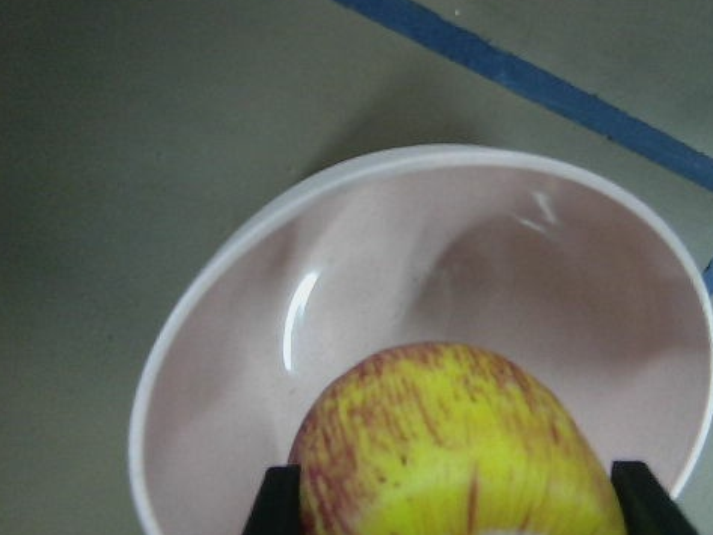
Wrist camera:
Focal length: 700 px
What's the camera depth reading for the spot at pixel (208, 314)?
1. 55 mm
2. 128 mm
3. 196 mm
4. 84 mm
3
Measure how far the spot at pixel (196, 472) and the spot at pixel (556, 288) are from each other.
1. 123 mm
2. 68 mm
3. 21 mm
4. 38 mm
1
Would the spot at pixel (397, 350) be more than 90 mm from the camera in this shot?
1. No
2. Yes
2
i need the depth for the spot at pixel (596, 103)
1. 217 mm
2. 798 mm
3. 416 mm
1
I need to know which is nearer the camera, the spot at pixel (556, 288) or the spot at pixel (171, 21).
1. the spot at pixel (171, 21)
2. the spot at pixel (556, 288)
1
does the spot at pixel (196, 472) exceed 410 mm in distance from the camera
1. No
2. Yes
1
